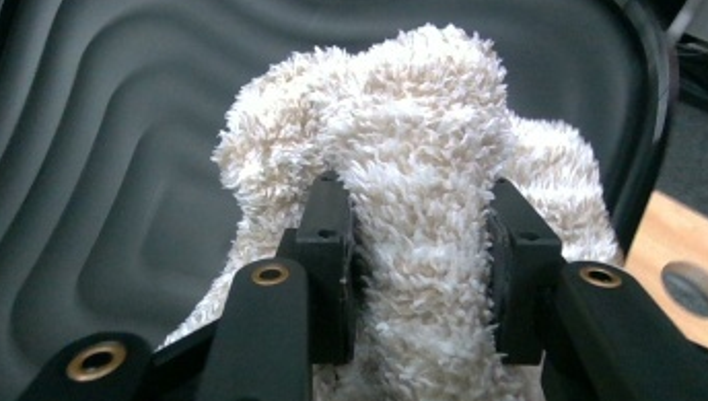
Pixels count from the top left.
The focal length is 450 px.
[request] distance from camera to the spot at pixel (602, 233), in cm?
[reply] 9.7
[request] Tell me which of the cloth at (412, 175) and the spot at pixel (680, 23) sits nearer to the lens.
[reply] cloth at (412, 175)
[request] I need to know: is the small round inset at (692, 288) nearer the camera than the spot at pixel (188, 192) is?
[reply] No.
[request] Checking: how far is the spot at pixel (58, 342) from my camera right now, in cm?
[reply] 16.5
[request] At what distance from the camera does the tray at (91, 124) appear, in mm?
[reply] 184
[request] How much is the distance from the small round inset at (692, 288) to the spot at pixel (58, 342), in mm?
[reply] 419
